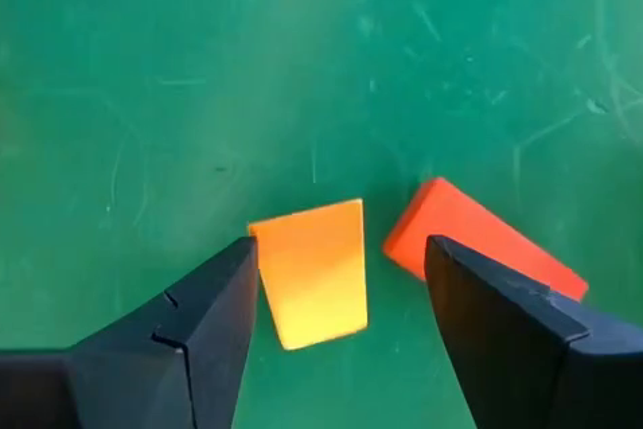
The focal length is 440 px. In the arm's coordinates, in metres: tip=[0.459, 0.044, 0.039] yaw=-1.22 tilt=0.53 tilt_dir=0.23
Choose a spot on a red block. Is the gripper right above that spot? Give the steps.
Red block: pixel (443, 213)
Spot straight below the gripper: (345, 258)
Gap right in the picture ≈ 0.030 m
Gap up in the picture ≈ 0.013 m
Picture right, in the arm's axes = (cos(yaw), sin(yaw)) = (cos(-1.22), sin(-1.22)) = (0.344, -0.939)
Picture up, in the arm's axes = (-sin(yaw), cos(yaw)) = (0.939, 0.344)
Move = gap right × picture right + gap up × picture up = 0.030 × (0.344, -0.939) + 0.013 × (0.939, 0.344) = (0.023, -0.024) m
Target = tip + move = (0.459, 0.044) + (0.023, -0.024) = (0.482, 0.020) m
Length of the move = √(0.023² + (-0.024)²) = 0.033 m
Lined up (within 0.02 m)? 0.033 ≥ 0.02, so no
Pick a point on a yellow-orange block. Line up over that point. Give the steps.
Yellow-orange block: pixel (308, 241)
Spot straight below the gripper: (345, 258)
Gap right in the picture ≈ -0.010 m
Gap up in the picture ≈ 0.004 m
Picture right, in the arm's axes = (cos(yaw), sin(yaw)) = (cos(-1.22), sin(-1.22)) = (0.344, -0.939)
Picture up, in the arm's axes = (-sin(yaw), cos(yaw)) = (0.939, 0.344)
Move = gap right × picture right + gap up × picture up = -0.010 × (0.344, -0.939) + 0.004 × (0.939, 0.344) = (0.000, 0.011) m
Target = tip + move = (0.459, 0.044) + (0.000, 0.011) = (0.459, 0.055) m
Length of the move = √(0.000² + 0.011²) = 0.011 m
Lined up before the move (within 0.02 m)? 0.011 < 0.02, so yes
